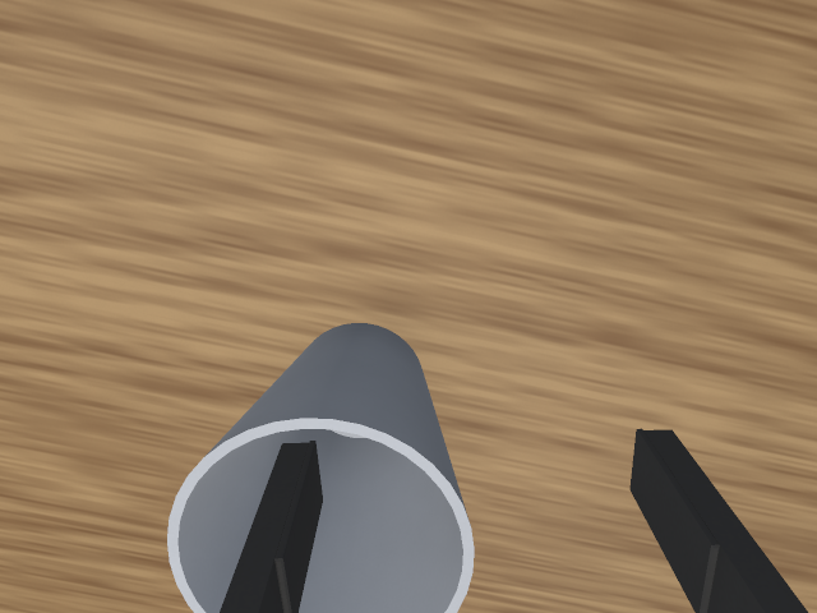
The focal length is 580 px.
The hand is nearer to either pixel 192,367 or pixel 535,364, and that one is pixel 535,364.
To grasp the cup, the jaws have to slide left.
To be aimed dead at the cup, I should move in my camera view down.
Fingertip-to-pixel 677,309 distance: 0.16 m.
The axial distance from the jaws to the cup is 0.09 m.
